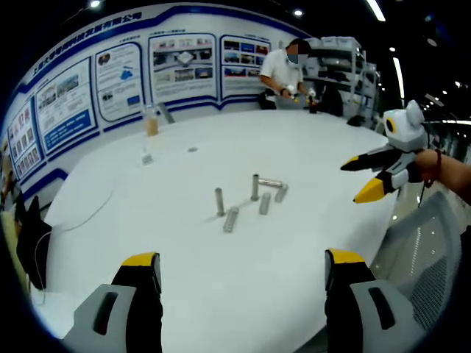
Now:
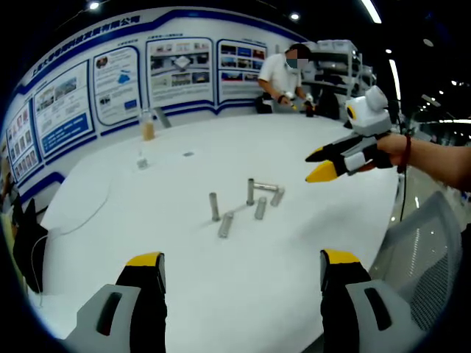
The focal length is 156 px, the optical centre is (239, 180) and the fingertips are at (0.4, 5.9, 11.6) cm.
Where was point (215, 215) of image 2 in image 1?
[220, 210]
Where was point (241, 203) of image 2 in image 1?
[245, 198]
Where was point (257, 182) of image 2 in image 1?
[261, 178]
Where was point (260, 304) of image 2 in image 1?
[264, 299]
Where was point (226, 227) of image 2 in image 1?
[231, 222]
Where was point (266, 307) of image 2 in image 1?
[269, 302]
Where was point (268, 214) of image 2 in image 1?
[273, 209]
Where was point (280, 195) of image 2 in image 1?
[283, 191]
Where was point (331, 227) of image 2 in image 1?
[333, 224]
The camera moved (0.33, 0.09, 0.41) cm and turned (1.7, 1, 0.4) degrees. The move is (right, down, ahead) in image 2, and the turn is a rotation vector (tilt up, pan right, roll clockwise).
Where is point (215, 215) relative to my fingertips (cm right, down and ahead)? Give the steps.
Same point in image 1: (220, 210)
Lens distortion: small
Corrected for the turn = (220, 210) rotated by (-1.7, -1, -0.4) degrees = (217, 215)
Shift in x = 217 - 215 = 2 px, too small to triangulate
Estimated depth ~ 27.3 cm
Right of the camera = (x - centre x) * depth / focal length = (215 - 239) * 27.3 / 156 = -4.2 cm
Down from the camera = (y - centre y) * depth / focal length = (215 - 180) * 27.3 / 156 = 6.1 cm
Offset = (right, down, depth) - fingertips = (-4.2, 6.1, 27.3) - (0.4, 5.9, 11.6) = (-4.6, 0.2, 15.7) cm
Would the fingertips close on that exact spot? no
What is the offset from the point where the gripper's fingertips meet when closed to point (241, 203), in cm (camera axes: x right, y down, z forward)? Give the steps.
Same point in image 1: (245, 198)
Lens distortion: small
Corrected for the turn = (245, 198) rotated by (-1.7, -1, -0.4) degrees = (242, 203)
Shift in x = 242 - 241 = 1 px, too small to triangulate
Estimated depth ~ 32.3 cm
Right of the camera = (x - centre x) * depth / focal length = (241 - 239) * 32.3 / 156 = 0.4 cm
Down from the camera = (y - centre y) * depth / focal length = (203 - 180) * 32.3 / 156 = 4.8 cm
Offset = (right, down, depth) - fingertips = (0.4, 4.8, 32.3) - (0.4, 5.9, 11.6) = (0.0, -1.1, 20.7) cm
Would the fingertips close on that exact spot? no
